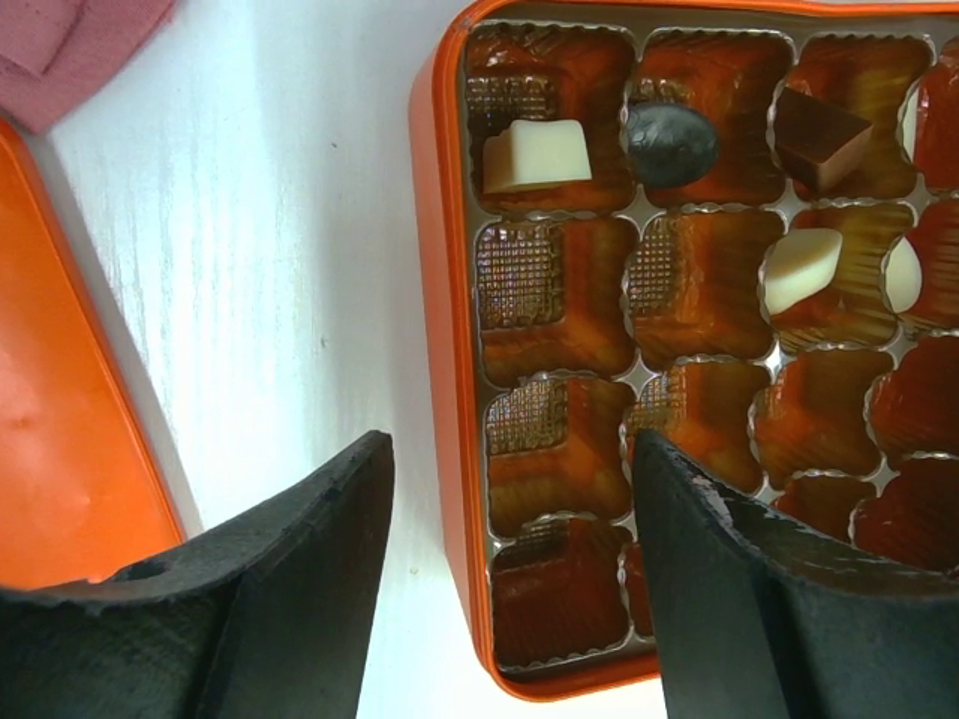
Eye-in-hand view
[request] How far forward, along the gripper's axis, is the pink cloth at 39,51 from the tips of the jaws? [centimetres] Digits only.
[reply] 7.6
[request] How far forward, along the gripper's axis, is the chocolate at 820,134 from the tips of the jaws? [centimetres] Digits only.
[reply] 8.5
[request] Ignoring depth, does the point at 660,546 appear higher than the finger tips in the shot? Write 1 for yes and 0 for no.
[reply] 0
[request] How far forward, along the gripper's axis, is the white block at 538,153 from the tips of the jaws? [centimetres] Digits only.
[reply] 6.1
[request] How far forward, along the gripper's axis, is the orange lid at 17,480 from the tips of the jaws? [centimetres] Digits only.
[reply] 1.0
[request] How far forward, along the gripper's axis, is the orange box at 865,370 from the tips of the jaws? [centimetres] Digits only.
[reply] 4.6
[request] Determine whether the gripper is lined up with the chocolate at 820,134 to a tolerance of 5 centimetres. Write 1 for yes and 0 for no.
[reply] 0
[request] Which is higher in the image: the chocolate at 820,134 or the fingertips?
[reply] the chocolate at 820,134
